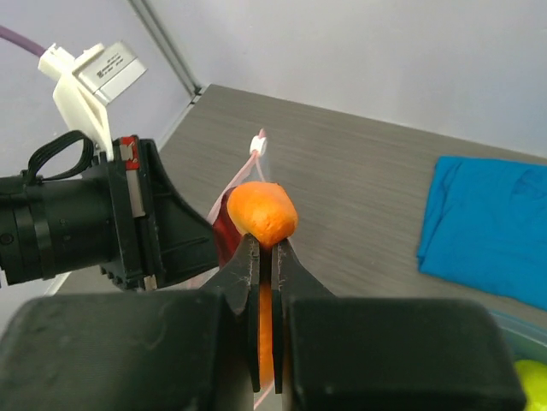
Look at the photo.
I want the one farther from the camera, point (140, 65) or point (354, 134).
Point (354, 134)
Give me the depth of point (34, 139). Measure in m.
About 0.595 metres
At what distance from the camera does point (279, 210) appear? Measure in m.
About 0.131 metres
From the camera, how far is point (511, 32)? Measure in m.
About 0.393 metres
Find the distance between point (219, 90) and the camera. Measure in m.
About 0.798 metres
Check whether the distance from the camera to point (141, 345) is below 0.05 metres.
Yes
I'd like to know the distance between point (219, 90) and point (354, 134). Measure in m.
About 0.356 metres
